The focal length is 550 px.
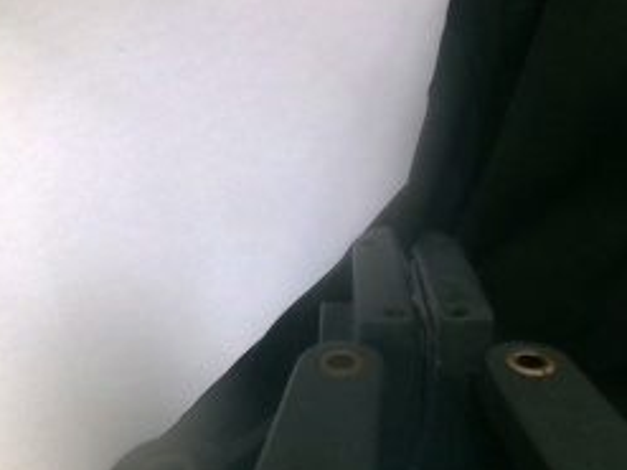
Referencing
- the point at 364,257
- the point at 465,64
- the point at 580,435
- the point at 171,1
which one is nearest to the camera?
the point at 580,435

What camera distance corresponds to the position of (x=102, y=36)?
0.161 m

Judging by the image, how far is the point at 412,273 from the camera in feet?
0.308

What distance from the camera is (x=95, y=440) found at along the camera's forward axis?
0.409 ft

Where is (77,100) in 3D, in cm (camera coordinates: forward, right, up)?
(15.5, -6.4, 3.7)

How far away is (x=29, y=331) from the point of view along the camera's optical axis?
0.445 feet

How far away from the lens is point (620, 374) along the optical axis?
96 millimetres

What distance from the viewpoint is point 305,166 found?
5.26 inches

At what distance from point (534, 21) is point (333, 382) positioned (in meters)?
0.099

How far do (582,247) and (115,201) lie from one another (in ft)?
0.361

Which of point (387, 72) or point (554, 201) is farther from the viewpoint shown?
point (387, 72)

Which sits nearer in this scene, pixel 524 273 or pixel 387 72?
pixel 524 273

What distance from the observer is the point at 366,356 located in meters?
0.071

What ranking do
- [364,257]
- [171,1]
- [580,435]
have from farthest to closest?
[171,1], [364,257], [580,435]

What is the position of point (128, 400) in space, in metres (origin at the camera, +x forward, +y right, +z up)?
(0.125, -0.041, -0.037)

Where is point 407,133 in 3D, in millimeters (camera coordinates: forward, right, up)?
(125, 22, 23)

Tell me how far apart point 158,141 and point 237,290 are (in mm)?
47

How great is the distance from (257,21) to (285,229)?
62 millimetres

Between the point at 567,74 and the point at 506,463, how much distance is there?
0.275 ft

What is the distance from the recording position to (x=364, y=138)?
0.135 m

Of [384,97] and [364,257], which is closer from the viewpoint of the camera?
[364,257]

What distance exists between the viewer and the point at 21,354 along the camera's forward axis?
0.134m
